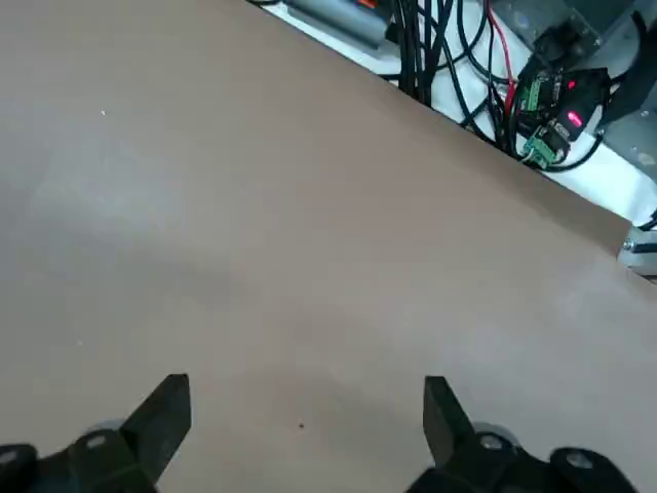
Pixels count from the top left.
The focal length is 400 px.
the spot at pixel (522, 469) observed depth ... 9 cm
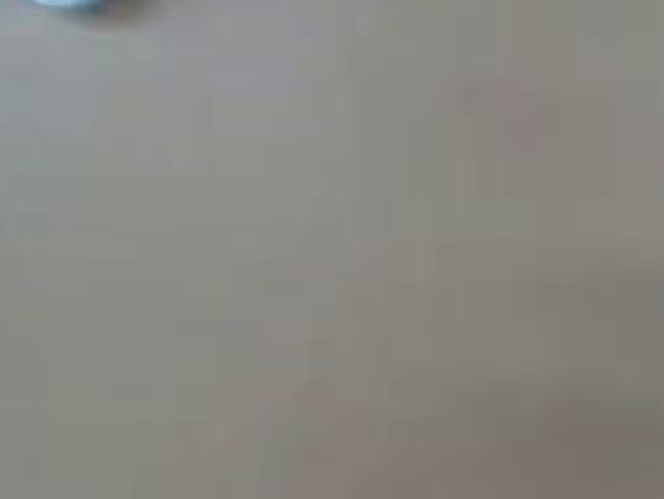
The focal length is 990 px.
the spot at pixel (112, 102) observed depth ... 61 cm
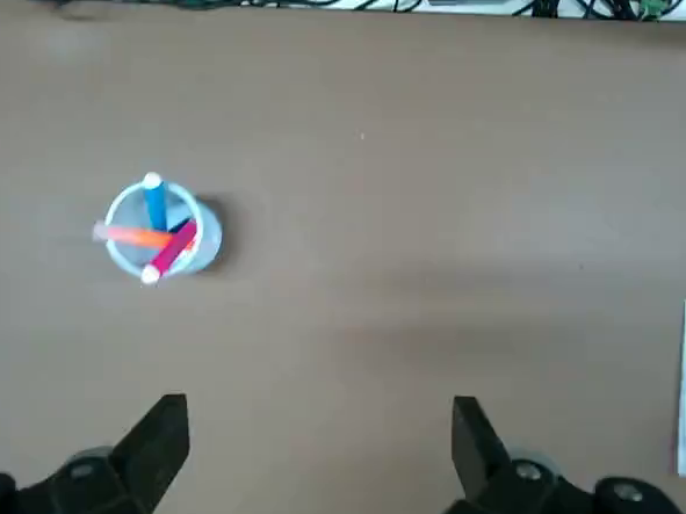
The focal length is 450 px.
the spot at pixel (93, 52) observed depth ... 51 cm
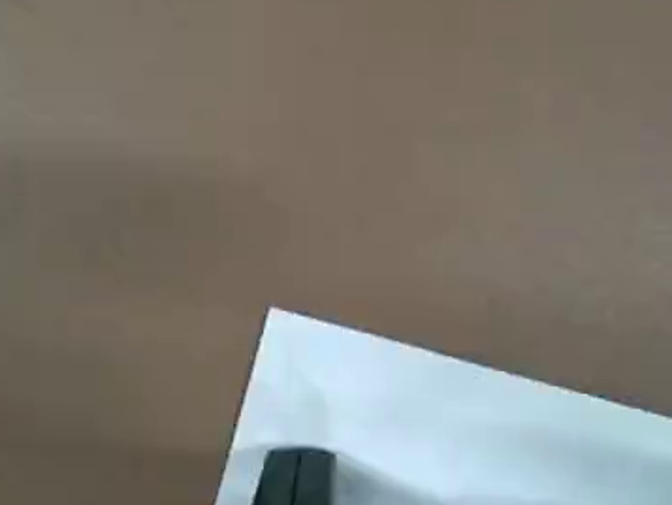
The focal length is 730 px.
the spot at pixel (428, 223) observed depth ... 16 cm
